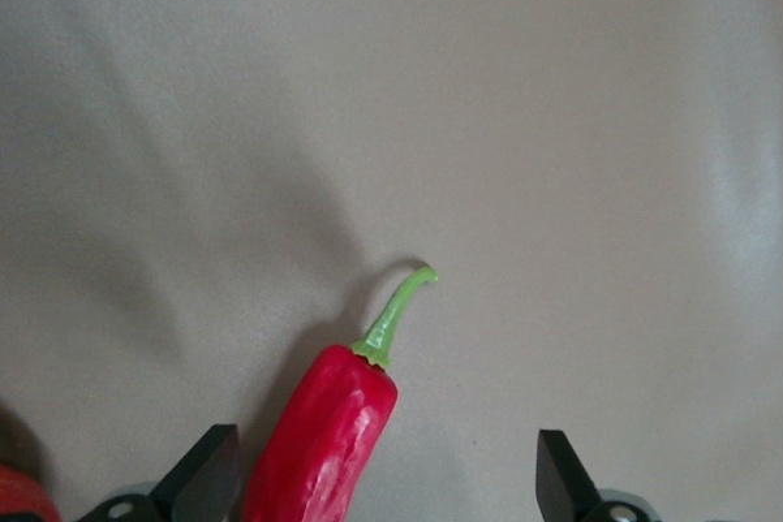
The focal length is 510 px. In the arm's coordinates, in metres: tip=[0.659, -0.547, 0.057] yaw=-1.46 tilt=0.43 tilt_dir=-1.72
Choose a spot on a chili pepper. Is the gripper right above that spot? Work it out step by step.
Chili pepper: at (319, 457)
Going straight down, the gripper lands at: (367, 426)
Gap right in the image: about -0.018 m
Gap up in the image: about -0.008 m
Image right, in the arm's axes = (cos(yaw), sin(yaw)) = (cos(-1.46), sin(-1.46)) = (0.111, -0.994)
Image up, in the arm's axes = (-sin(yaw), cos(yaw)) = (0.994, 0.111)
Move = gap right * image right + gap up * image up = -0.018 * (0.111, -0.994) + (-0.008) * (0.994, 0.111) = (-0.010, 0.017) m
Target = tip + move = (0.659, -0.547) + (-0.010, 0.017) = (0.649, -0.530) m
Length of the move = sqrt((-0.010)^2 + 0.017^2) = 0.01972 m
Lined up (within 0.02 m)? 0.01972 < 0.02, so yes
